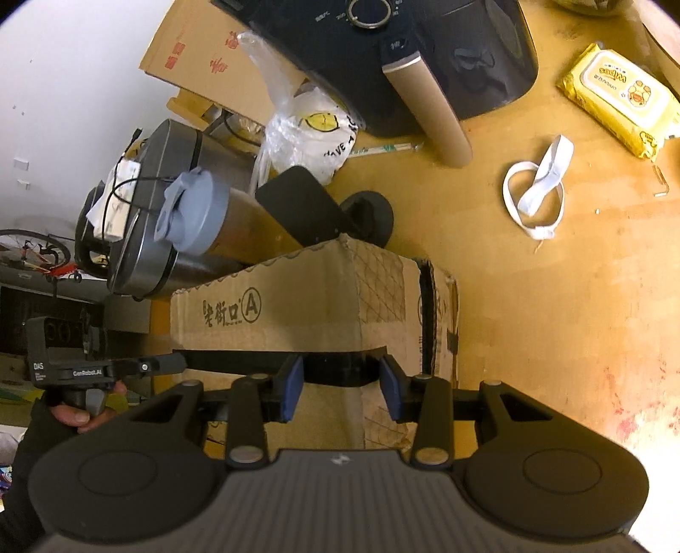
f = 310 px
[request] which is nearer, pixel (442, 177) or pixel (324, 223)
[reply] pixel (324, 223)
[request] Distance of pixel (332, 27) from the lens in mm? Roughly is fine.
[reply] 178
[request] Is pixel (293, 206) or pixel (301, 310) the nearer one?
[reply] pixel (301, 310)
